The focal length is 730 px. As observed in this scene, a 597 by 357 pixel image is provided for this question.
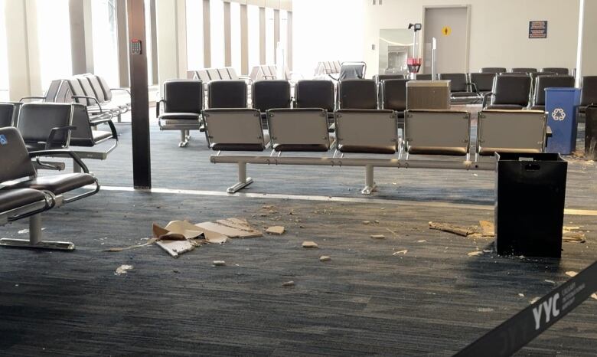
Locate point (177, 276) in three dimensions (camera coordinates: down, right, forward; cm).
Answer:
(55, -68, 408)

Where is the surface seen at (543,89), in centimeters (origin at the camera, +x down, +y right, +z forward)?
(-119, 326, 970)

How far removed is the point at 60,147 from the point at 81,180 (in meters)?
1.72

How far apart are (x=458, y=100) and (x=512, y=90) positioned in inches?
75.1

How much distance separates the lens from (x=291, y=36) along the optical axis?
24.5m

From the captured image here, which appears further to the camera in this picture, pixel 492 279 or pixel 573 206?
pixel 573 206

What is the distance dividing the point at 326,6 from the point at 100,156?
15960 millimetres

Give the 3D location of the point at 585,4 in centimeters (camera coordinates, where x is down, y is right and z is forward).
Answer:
(-257, 426, 1080)

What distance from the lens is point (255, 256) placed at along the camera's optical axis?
14.7 feet

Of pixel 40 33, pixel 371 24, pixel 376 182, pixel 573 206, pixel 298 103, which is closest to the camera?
pixel 573 206

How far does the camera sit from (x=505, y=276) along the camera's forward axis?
4.03 m

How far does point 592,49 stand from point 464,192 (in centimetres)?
567

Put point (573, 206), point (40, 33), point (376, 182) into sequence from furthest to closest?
1. point (40, 33)
2. point (376, 182)
3. point (573, 206)

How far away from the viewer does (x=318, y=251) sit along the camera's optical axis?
4570mm

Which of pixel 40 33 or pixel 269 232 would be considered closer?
pixel 269 232

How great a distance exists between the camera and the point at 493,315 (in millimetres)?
3430

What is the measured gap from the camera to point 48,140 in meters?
6.15

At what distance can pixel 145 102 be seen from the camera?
654 cm

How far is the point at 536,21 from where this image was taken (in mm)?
15961

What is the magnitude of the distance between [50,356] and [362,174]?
4.78m

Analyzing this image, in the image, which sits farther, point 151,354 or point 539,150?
point 539,150

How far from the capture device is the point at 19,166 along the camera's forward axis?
15.8 feet

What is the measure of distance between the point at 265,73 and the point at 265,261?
1345 cm
